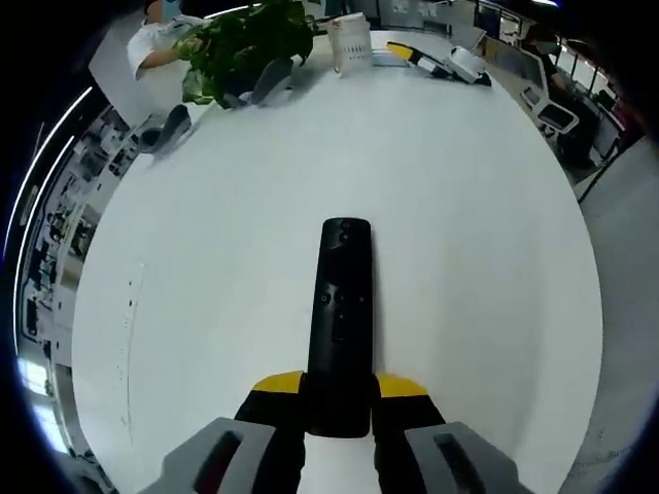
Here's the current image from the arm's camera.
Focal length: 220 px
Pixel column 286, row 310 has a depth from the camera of 17.0 cm.
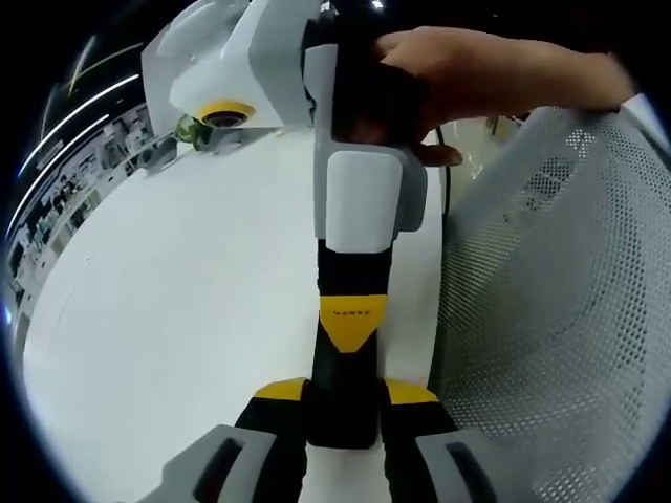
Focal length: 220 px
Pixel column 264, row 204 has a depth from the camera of 24.8 cm.
